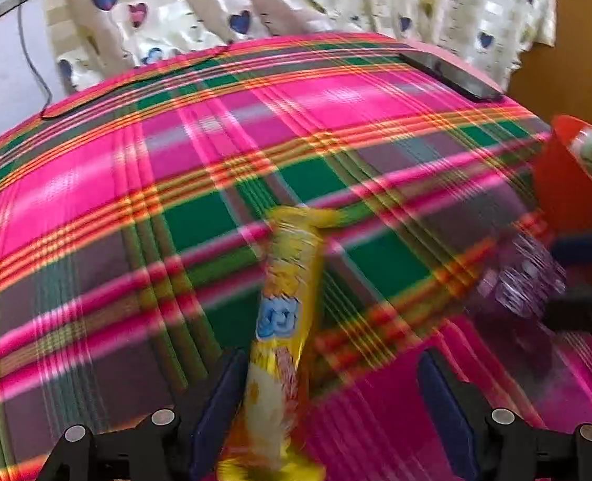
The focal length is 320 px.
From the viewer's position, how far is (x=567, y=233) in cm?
16.7

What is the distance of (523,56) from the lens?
2.345 ft

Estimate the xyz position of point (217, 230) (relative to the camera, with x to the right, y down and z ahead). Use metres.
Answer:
(-0.044, -0.006, 0.175)

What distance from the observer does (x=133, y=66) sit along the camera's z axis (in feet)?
1.324

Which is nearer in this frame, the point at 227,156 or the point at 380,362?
the point at 380,362

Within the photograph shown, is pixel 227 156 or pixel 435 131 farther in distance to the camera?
pixel 435 131

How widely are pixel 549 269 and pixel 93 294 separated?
0.752 ft

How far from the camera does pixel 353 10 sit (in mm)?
577

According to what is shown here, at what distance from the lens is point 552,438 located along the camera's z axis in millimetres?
53

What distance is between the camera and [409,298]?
0.483 ft

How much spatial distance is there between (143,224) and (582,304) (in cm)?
22.4

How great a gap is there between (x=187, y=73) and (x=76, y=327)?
1.088 ft

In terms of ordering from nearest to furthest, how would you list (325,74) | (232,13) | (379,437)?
(379,437) → (325,74) → (232,13)

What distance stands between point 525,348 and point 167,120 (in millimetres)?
316

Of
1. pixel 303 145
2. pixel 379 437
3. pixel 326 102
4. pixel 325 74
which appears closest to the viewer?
pixel 379 437

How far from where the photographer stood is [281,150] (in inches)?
8.86

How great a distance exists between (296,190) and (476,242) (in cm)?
11.4

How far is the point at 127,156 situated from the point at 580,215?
335 millimetres

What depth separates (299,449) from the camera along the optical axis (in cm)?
9.6

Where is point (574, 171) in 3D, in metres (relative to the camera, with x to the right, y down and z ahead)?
(0.186, -0.054, 0.154)

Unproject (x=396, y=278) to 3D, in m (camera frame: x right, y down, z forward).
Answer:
(0.050, 0.019, 0.155)

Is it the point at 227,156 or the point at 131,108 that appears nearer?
the point at 227,156

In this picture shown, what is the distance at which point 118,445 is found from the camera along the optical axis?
63mm
